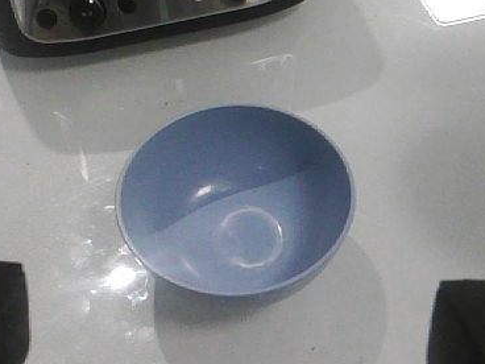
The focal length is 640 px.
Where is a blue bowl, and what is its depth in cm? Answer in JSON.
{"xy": [235, 198], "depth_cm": 42.7}
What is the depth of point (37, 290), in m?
0.395
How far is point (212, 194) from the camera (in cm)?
42.6
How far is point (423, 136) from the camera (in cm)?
45.9
